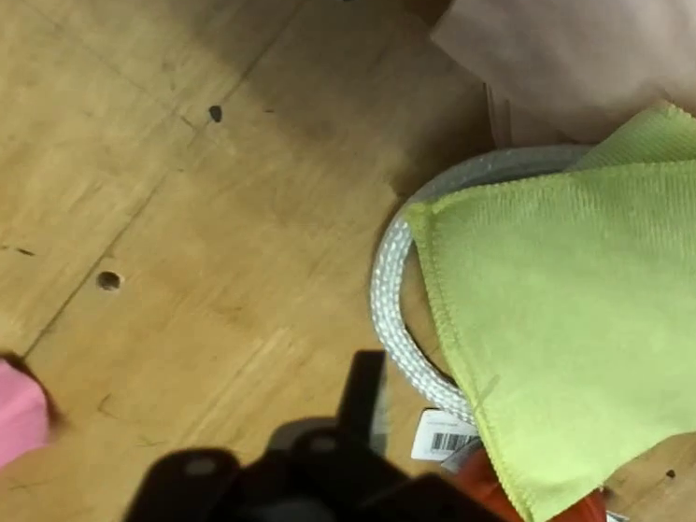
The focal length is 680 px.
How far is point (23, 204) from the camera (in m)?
0.279
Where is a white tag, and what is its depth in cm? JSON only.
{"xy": [443, 432], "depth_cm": 35.5}
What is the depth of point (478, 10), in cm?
23.5
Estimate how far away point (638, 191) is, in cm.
22.9
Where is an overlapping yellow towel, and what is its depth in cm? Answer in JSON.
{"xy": [646, 266], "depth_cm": 25.2}
